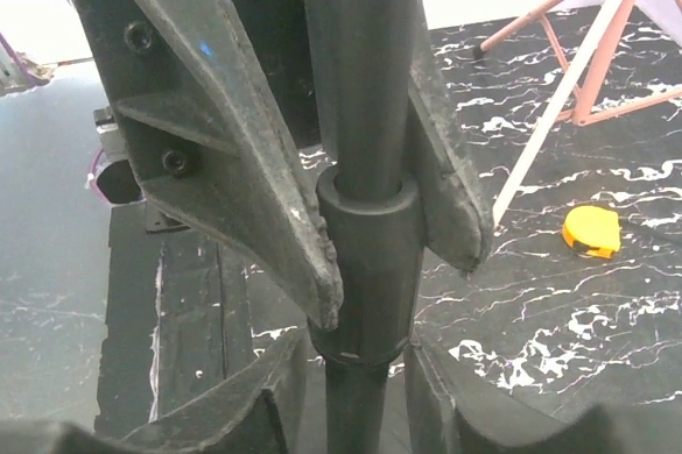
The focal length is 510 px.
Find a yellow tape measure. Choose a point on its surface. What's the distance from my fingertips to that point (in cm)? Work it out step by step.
Where the fingertips would meet: pixel (355, 339), depth ≈ 14.9 cm
Yellow tape measure: pixel (592, 233), depth ≈ 54.2 cm
Forward = object depth - fingertip depth = 54.2 - 14.9 = 39.3 cm
Right of the fingertips ≈ 25.0 cm
Down from the fingertips ≈ -6.3 cm
Distance = √(forward² + right² + down²) = √(39.3² + 25.0² + (-6.3)²) = 47.0 cm
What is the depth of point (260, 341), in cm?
50.4
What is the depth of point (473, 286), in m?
0.530
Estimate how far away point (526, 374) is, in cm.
47.1
